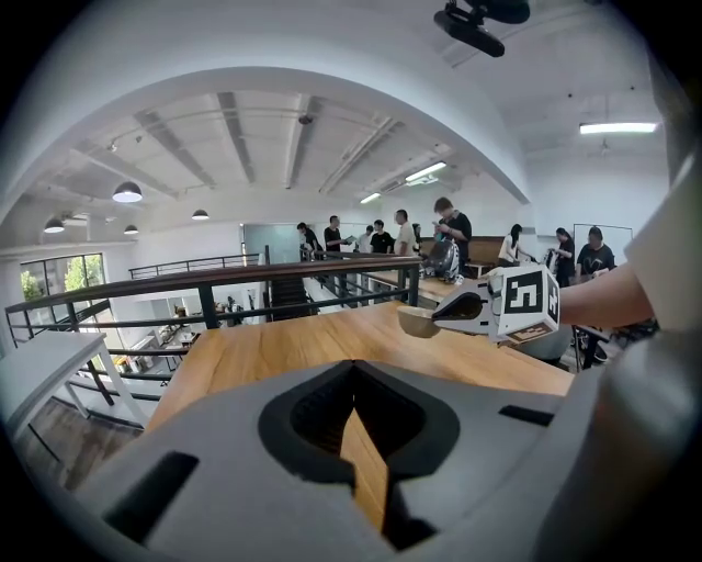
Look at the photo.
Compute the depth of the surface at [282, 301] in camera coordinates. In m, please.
5.394 m
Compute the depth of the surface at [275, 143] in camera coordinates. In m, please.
3.187 m
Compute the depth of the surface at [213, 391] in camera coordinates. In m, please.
0.283 m
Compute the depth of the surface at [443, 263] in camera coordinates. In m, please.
1.591 m
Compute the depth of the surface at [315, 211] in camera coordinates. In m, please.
5.999 m
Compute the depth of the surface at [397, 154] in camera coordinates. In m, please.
3.431 m
